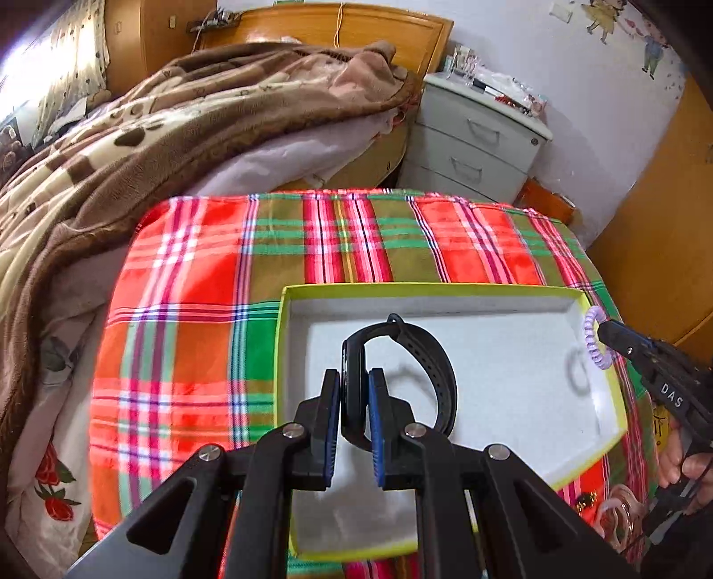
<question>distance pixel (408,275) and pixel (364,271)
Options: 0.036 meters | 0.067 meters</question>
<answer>0.036 meters</answer>
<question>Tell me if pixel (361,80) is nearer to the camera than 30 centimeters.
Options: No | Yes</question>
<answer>No</answer>
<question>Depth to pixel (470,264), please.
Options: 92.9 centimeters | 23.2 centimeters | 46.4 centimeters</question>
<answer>23.2 centimeters</answer>
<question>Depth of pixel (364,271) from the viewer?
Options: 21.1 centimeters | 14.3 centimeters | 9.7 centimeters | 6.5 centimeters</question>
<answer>21.1 centimeters</answer>
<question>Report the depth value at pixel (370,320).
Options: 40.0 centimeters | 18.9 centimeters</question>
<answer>18.9 centimeters</answer>
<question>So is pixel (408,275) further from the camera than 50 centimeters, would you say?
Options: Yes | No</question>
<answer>No</answer>
